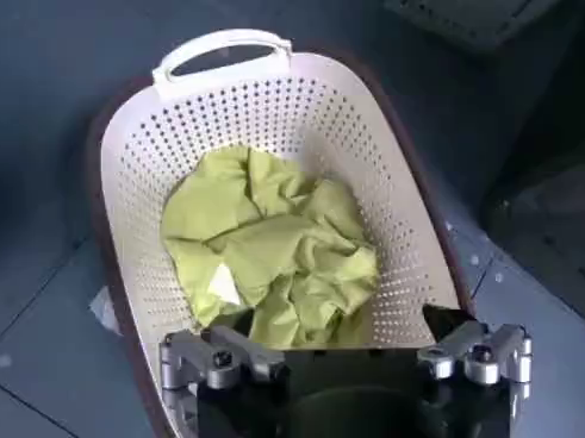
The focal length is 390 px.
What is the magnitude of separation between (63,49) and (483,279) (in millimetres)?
686

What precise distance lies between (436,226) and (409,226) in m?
0.043

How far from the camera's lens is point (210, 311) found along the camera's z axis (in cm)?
47.7

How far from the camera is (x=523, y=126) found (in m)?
0.610

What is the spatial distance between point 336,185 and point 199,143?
174mm

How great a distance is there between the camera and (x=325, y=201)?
0.485 meters

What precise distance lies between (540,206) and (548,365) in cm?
25.8

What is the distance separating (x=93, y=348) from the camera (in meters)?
0.498

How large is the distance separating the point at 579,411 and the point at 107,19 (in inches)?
34.96

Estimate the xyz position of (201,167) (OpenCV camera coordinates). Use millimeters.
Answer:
(-114, -66, 509)

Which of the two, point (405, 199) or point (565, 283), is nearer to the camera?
point (405, 199)

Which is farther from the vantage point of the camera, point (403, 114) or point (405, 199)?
point (403, 114)

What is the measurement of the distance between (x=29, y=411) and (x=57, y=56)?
463 mm

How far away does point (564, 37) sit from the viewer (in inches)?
25.79

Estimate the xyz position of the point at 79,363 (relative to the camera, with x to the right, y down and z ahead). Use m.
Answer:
(-0.258, 0.176, 0.494)

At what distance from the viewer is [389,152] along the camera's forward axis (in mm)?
385

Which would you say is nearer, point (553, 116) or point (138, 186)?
point (138, 186)

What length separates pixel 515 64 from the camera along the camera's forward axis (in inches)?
24.92

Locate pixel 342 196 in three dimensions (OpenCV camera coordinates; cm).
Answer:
(6.3, -2.7, 48.6)

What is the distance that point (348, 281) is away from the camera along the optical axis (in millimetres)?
449

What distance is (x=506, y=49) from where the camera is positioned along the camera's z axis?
2.089 feet
